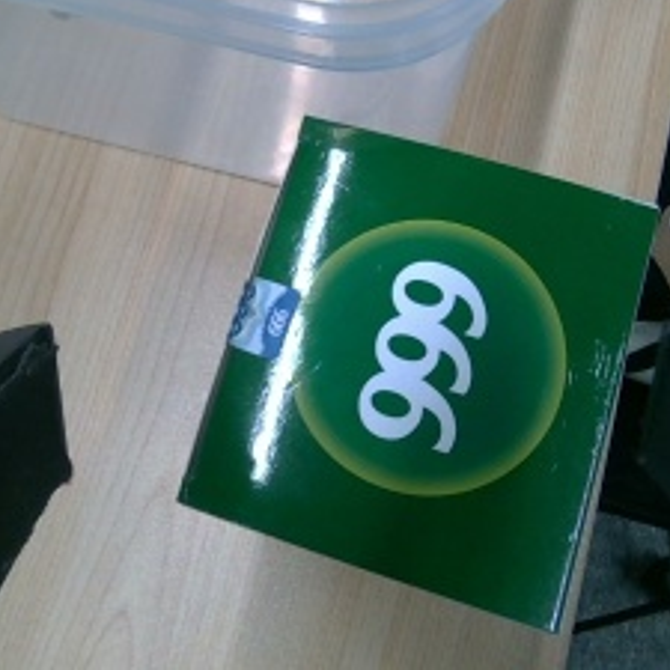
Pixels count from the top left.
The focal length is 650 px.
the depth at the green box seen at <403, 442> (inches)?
4.8 in
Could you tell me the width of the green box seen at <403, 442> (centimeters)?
7.4 cm
